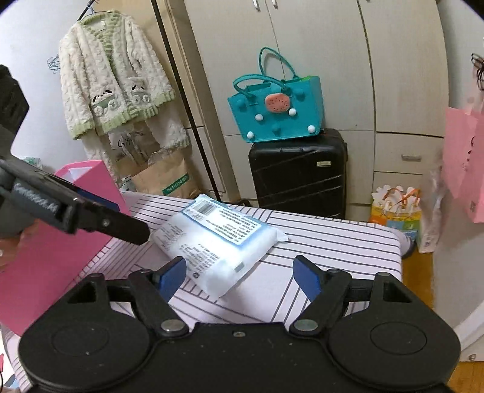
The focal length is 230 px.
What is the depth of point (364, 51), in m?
0.581
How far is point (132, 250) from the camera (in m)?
0.278
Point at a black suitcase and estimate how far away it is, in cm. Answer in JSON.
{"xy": [299, 175], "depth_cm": 78.6}
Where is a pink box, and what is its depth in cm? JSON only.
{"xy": [53, 258], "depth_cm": 22.3}
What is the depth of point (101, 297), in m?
0.062
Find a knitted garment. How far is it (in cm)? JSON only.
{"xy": [115, 82], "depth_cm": 82.9}
